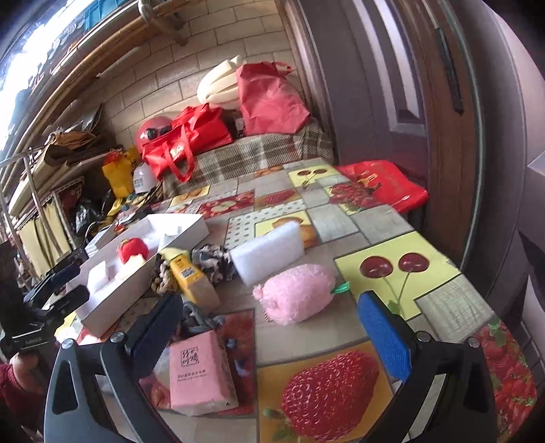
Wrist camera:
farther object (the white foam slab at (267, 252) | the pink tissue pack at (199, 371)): the white foam slab
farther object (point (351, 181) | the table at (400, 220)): point (351, 181)
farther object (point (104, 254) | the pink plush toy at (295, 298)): point (104, 254)
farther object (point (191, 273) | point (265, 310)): point (191, 273)
